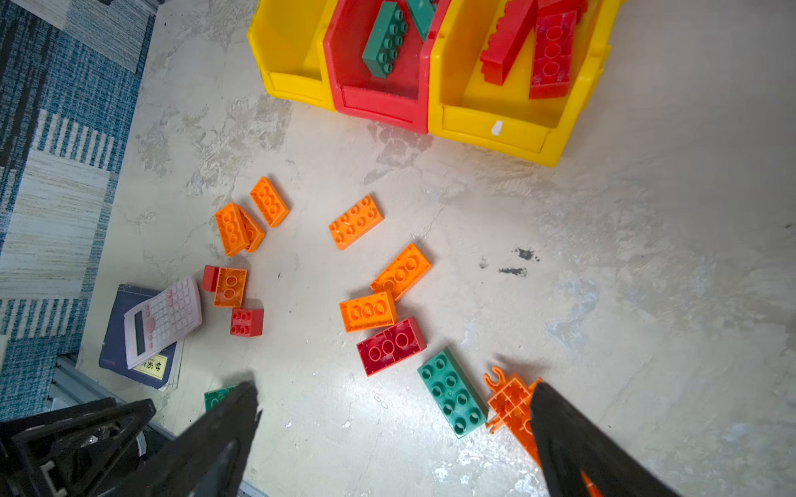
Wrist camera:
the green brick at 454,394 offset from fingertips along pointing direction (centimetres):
10.5
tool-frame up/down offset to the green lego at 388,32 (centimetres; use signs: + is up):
+14.6
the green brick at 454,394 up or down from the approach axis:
down
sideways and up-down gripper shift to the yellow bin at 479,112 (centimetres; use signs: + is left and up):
[-7.8, +7.4]
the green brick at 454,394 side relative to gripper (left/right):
right
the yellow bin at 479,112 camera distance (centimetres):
24.4
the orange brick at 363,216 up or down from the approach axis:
down
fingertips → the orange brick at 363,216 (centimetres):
24.2
